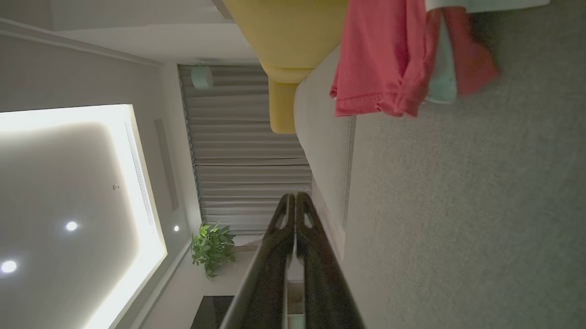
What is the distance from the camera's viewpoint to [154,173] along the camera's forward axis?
3.234 metres

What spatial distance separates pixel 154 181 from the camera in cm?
323.6

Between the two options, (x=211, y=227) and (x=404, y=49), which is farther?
(x=211, y=227)

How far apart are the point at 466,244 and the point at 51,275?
2.883 meters

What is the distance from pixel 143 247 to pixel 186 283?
2.517 feet

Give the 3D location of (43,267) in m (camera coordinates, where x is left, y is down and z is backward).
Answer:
(2.097, 0.712, -1.774)

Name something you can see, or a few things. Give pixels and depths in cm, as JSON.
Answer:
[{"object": "garment", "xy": [388, 59], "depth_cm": 15.2}]

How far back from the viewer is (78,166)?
212.7cm

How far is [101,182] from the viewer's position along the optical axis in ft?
7.906

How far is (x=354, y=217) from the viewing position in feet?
1.237

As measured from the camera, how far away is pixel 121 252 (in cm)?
268.3

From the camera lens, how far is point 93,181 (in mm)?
2310

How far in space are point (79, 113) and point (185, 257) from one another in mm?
2515

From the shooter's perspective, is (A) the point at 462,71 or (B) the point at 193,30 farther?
(B) the point at 193,30

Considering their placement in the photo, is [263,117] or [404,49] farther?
[263,117]

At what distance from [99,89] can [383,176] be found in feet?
9.879

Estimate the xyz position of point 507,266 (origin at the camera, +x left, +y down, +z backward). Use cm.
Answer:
(-11.5, 4.5, -11.6)

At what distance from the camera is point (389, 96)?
156mm
